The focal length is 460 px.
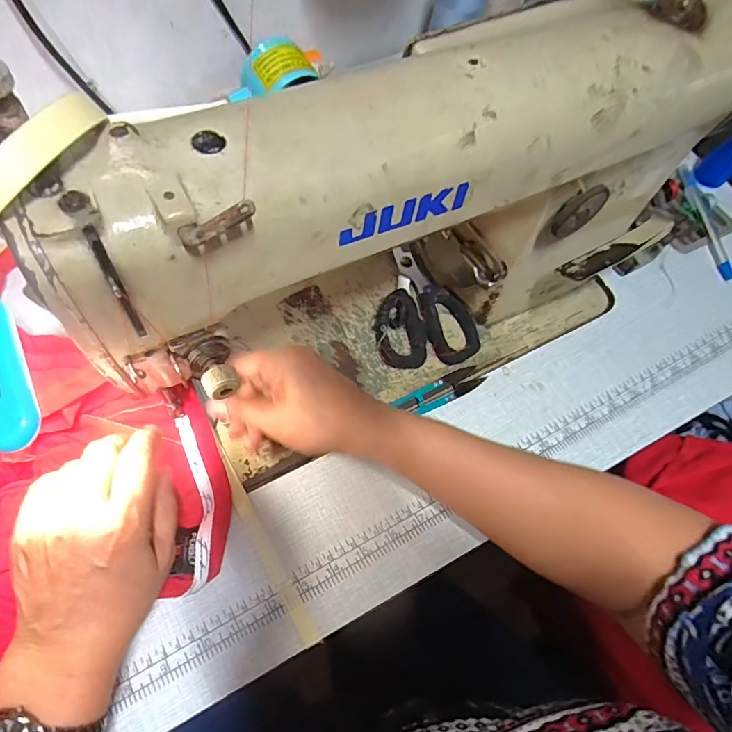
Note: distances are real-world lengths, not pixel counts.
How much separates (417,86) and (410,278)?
21.7cm

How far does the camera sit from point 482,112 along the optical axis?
0.246 meters

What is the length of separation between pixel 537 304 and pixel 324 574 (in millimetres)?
310

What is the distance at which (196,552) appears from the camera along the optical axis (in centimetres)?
29.4

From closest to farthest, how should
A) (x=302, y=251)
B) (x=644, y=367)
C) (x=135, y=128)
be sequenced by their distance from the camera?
(x=135, y=128)
(x=302, y=251)
(x=644, y=367)

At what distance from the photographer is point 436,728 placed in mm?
346

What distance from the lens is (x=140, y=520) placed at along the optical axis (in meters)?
0.229

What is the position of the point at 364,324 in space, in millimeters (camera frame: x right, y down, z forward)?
(-4, -34, 429)

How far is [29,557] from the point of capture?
217 mm

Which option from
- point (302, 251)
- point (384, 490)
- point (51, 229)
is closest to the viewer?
point (51, 229)

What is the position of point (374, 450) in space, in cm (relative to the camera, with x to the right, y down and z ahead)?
(0.4, 5.8, 30.6)

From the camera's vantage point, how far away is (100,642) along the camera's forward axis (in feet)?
0.704

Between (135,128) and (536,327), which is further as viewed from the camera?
(536,327)

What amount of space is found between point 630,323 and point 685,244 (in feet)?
0.412

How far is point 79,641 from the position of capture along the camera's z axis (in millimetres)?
210

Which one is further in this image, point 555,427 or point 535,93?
point 555,427

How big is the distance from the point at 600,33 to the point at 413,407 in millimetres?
255

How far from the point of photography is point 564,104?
10.51 inches

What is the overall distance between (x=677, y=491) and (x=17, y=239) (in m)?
0.582

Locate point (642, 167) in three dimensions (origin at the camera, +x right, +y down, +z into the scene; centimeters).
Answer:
(18.3, -13.0, 35.5)

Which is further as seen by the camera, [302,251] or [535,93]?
[535,93]

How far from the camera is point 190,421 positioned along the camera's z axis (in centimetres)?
35.4

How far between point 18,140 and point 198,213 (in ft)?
0.211
